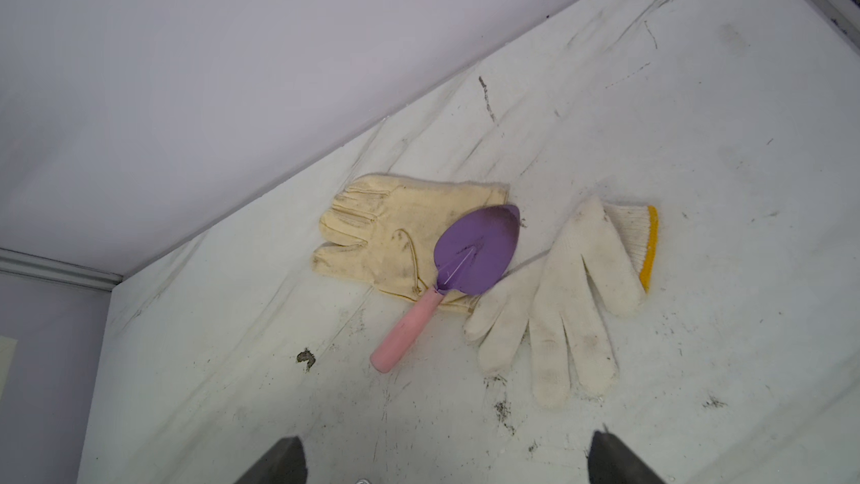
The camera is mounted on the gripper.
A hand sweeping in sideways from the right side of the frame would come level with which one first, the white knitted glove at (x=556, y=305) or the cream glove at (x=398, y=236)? the white knitted glove
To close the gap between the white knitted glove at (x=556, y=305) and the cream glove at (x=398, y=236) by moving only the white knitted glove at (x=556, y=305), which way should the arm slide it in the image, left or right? left
